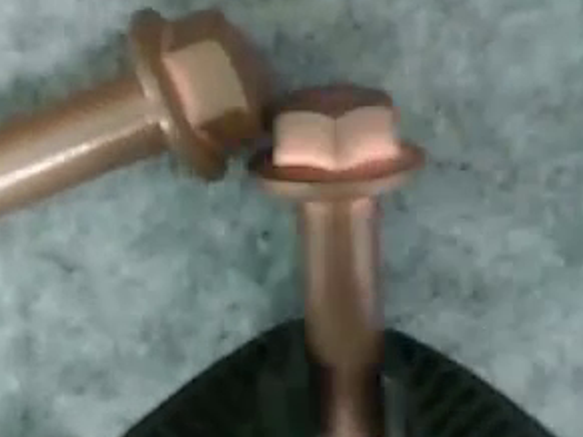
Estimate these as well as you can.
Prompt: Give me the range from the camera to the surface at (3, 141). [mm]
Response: ~106 millimeters

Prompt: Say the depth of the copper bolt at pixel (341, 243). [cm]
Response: ~10.2 centimeters

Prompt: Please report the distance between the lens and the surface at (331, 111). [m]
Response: ~0.097 meters

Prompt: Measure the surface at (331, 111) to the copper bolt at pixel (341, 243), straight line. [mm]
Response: ~15 millimeters

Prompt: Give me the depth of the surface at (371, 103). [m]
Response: ~0.098 meters

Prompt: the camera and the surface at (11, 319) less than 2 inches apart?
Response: No

